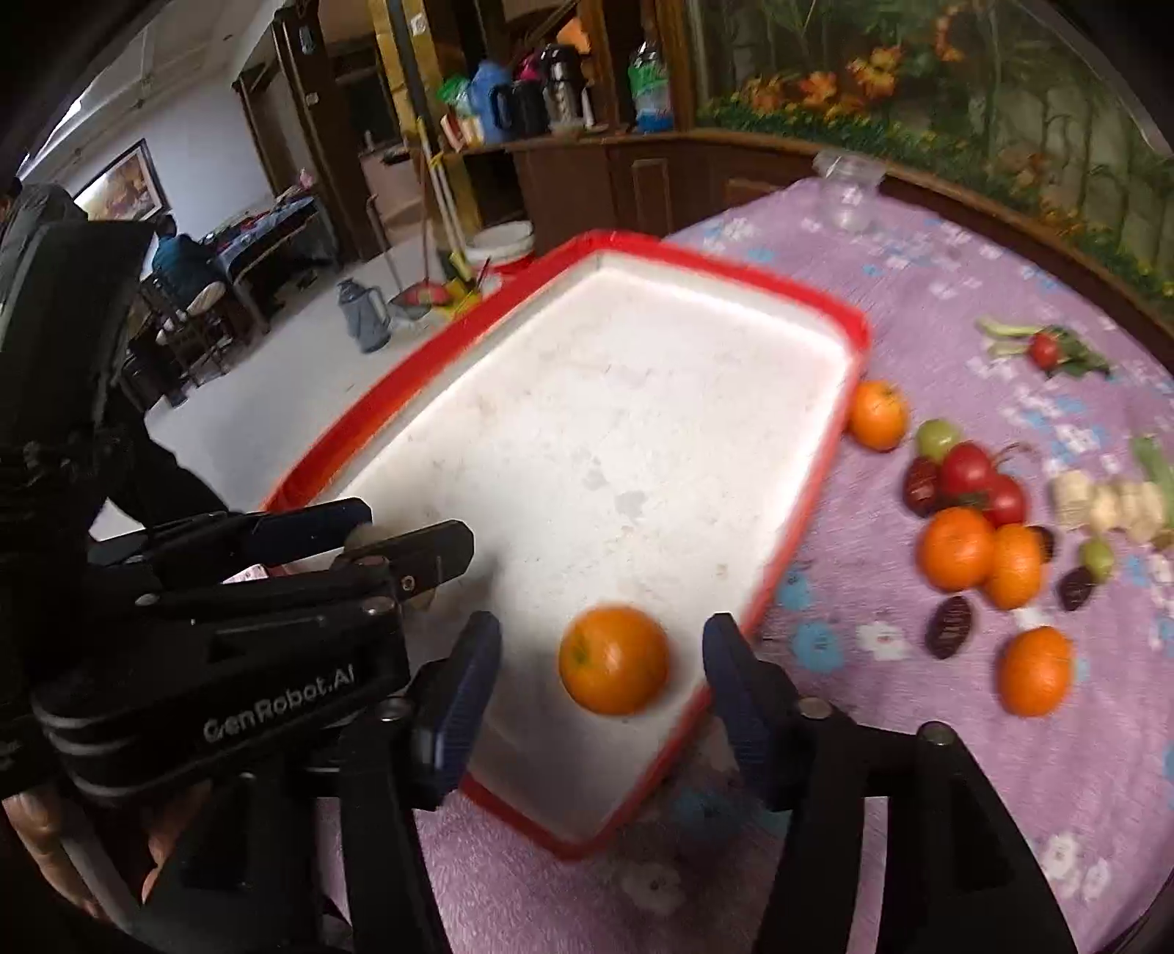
A grasp on the small orange at pixel <613, 654> requires a jaw opening of about thirty-four millimetres.
Going straight from the small orange at pixel <613, 654> to the glossy dark round fruit at pixel <952, 621> covers one hundred thirty-two millimetres.
